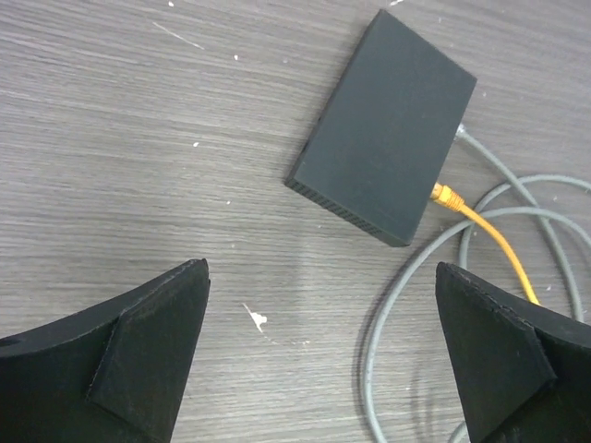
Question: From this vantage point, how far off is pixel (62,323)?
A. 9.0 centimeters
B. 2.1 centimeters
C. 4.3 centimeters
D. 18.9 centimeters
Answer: A

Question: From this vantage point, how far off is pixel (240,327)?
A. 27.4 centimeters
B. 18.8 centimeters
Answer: A

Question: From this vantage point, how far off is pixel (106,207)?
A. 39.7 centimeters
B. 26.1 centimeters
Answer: B

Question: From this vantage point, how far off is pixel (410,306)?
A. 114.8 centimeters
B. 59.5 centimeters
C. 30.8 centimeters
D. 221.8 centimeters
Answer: C

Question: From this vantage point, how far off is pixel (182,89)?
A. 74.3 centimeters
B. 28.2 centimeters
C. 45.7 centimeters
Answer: B

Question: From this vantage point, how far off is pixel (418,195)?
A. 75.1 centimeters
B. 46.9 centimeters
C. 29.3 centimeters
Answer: C

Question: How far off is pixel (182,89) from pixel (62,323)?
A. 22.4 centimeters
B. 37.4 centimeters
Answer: A

